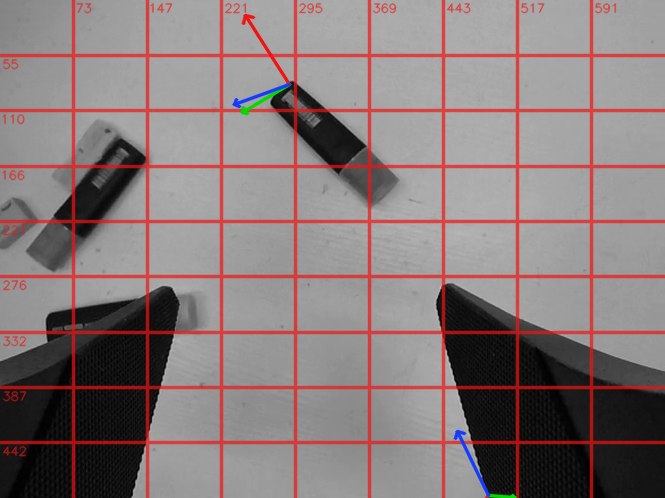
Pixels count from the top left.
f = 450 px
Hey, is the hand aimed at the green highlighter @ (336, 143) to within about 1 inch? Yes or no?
No

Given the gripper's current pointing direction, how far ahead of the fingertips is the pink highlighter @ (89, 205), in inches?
5.2 inches

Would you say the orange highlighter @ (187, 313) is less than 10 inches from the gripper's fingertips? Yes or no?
Yes

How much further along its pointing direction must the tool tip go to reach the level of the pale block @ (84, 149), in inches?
6.7 inches

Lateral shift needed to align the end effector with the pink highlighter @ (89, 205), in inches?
Left: 6.1 inches

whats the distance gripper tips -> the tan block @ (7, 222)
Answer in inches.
10.8 inches

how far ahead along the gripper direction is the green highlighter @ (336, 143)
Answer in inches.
6.2 inches

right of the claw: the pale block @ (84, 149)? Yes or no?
No

